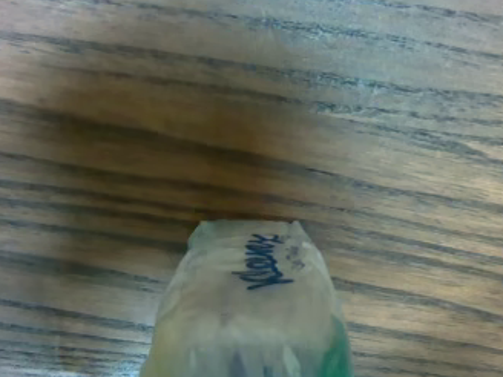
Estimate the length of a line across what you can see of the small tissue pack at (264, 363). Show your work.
Actual size ≈ 2.7 cm
Edge pixels: (143, 363), (351, 363)
Apparent size = 351 - 143 = 208 px
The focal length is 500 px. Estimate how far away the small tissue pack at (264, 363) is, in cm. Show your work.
Depth = focal length * actual size / apparent size = 500 * 2.7 / 208 = 6.5 cm
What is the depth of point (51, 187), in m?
0.101
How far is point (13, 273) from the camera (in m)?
0.104
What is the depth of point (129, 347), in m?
0.110
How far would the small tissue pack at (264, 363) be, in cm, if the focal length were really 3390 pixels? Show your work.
Depth = focal length * actual size / apparent size = 3390 * 2.7 / 208 = 44.0 cm
